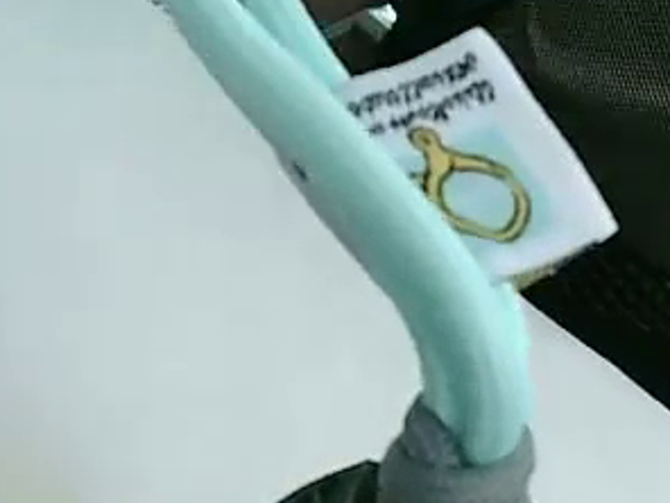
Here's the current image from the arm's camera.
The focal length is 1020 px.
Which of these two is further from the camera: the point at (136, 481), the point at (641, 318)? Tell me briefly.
The point at (641, 318) is more distant.
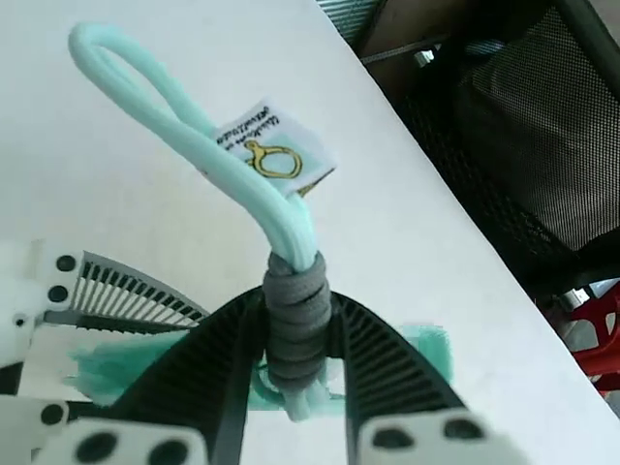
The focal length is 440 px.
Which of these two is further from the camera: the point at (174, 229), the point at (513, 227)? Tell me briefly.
The point at (513, 227) is more distant.
